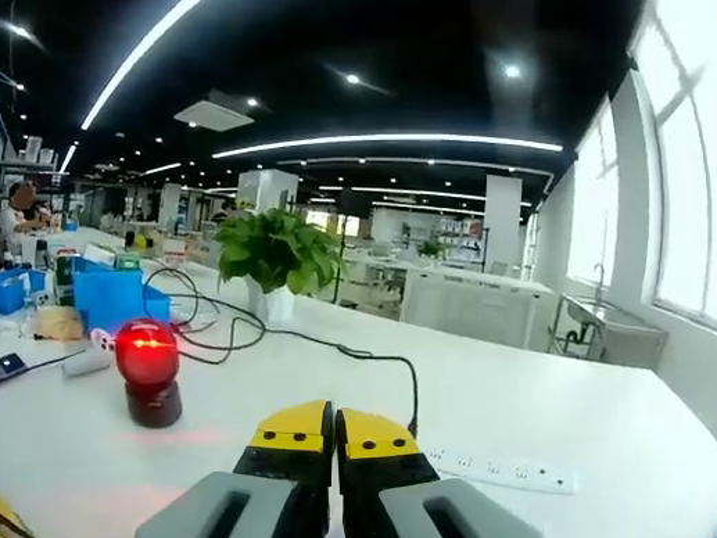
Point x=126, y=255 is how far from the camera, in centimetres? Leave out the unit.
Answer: 47.0
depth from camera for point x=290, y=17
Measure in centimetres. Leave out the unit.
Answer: 176.7
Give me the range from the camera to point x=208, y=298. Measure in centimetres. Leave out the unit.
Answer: 87.8
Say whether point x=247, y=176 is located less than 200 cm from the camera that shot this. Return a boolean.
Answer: False
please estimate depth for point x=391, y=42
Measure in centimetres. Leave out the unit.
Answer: 205.2
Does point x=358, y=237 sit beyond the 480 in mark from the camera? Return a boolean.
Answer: False
